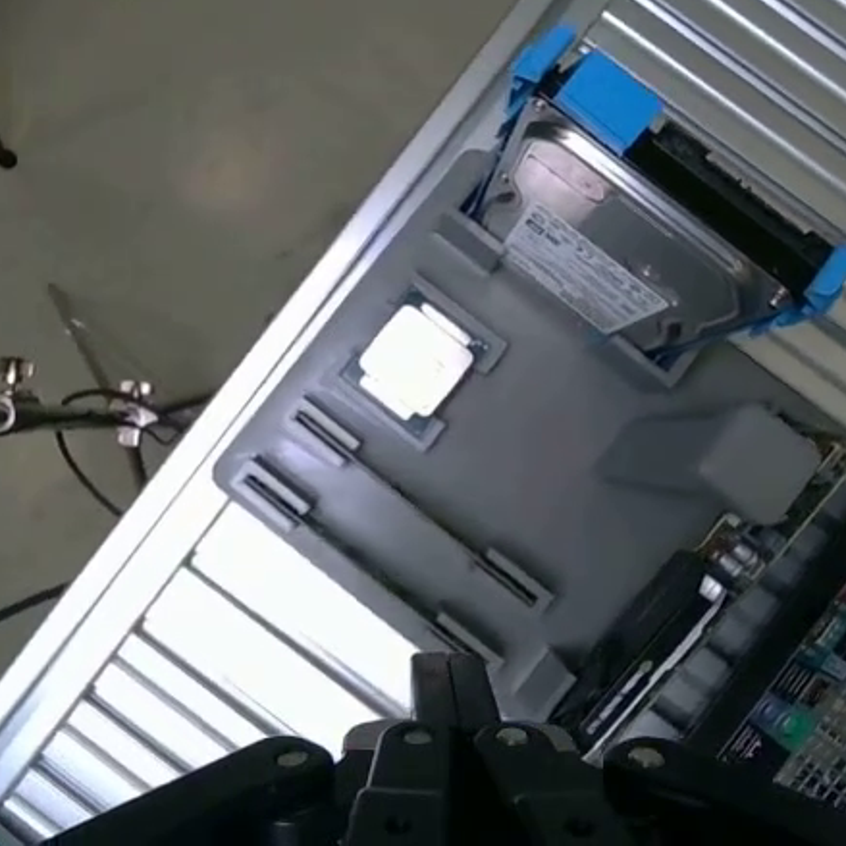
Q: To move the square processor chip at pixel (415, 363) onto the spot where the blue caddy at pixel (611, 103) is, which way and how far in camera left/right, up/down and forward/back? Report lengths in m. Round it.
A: right by 0.05; up by 0.07; back by 0.13
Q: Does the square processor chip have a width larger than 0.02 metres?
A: Yep.
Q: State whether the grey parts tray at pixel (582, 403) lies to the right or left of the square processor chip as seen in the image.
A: right
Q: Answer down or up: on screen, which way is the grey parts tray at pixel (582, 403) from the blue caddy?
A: down
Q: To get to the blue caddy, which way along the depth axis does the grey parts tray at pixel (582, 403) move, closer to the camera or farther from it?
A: closer
